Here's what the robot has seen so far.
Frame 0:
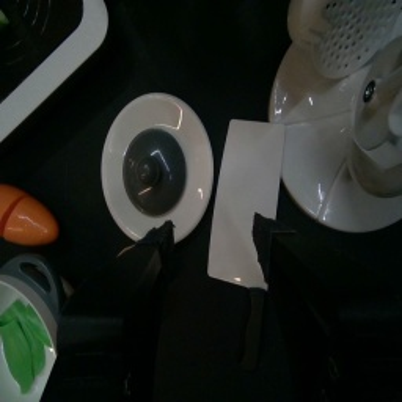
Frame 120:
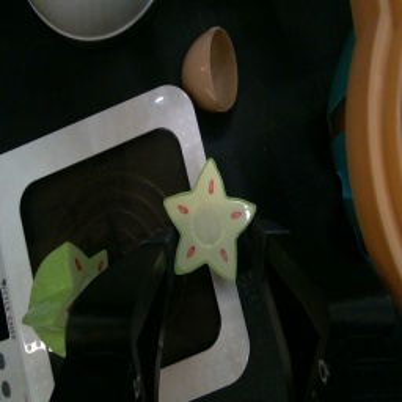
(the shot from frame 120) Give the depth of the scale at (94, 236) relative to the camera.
About 16.7 cm.

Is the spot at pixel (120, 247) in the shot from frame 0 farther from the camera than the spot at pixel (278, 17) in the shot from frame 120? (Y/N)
Y.

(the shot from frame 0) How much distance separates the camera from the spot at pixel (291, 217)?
About 22.2 cm.

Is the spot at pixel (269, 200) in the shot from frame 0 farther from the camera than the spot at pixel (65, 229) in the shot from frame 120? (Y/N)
Y.

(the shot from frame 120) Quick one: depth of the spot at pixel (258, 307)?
About 16.6 cm.

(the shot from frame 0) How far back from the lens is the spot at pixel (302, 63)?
About 21.8 cm.

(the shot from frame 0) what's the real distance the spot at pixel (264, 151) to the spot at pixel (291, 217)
About 5.1 cm.

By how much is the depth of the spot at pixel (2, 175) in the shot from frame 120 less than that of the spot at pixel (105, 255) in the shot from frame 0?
7.8 cm.

